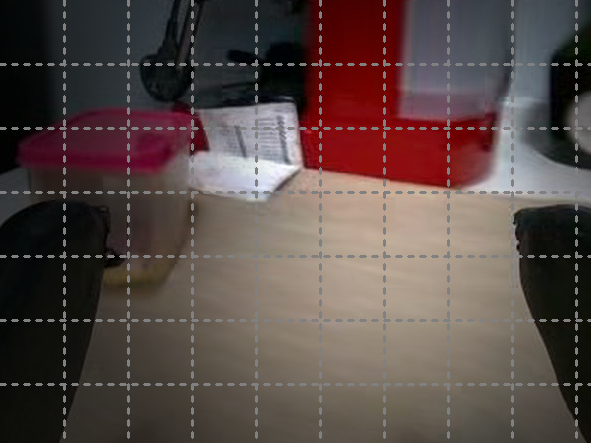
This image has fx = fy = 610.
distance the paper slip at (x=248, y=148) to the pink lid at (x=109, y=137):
15.9 cm
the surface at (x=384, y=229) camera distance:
33.9 cm
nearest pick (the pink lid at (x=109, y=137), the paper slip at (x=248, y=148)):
the pink lid
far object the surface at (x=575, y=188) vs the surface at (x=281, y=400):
the surface at (x=575, y=188)
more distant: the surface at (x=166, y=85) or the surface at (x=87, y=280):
the surface at (x=166, y=85)
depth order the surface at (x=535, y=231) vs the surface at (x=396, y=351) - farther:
the surface at (x=396, y=351)
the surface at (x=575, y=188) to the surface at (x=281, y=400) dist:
32.1 cm
